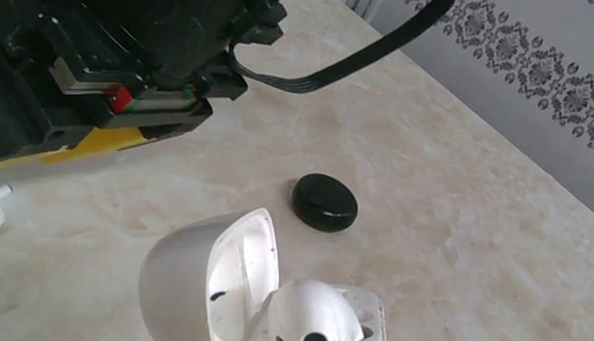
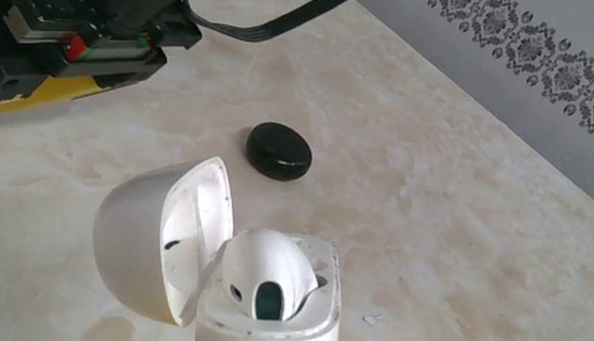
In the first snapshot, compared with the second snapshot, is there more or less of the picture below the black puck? Less
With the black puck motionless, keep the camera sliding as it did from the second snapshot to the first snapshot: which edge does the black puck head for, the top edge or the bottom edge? The bottom edge
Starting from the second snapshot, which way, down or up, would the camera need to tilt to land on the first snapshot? Up
